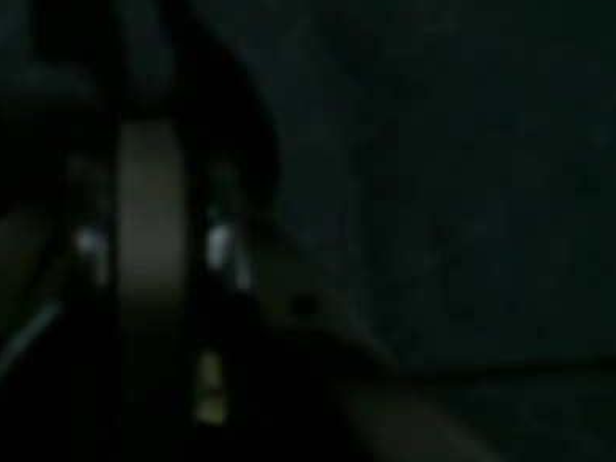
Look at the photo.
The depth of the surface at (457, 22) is fourteen centimetres.
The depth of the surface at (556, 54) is fourteen centimetres.
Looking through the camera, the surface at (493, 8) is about fourteen centimetres away.
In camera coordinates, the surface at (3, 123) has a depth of eleven centimetres.
